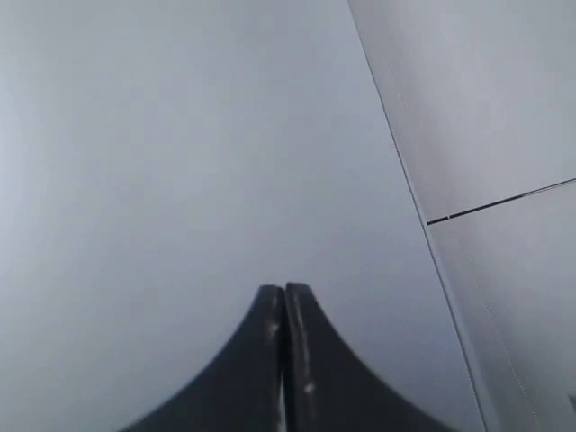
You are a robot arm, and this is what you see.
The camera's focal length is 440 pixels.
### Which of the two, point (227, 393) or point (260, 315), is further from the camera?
point (260, 315)

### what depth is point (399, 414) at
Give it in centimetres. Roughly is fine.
6

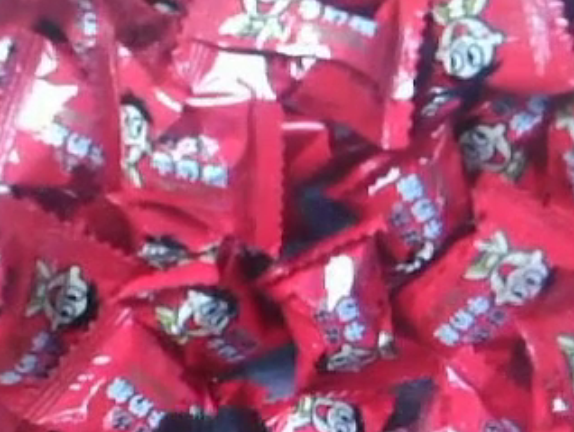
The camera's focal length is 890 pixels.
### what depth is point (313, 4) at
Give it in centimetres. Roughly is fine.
16

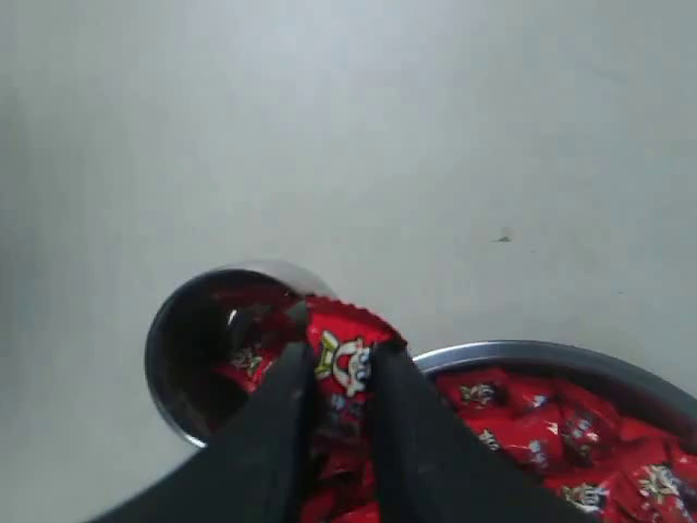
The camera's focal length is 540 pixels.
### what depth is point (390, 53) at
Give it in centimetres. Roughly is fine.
29

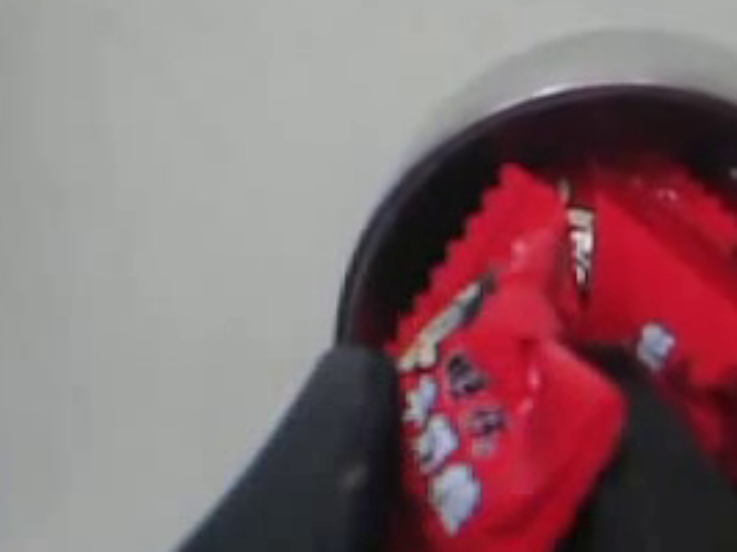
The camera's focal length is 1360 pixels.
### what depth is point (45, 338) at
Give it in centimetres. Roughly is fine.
25

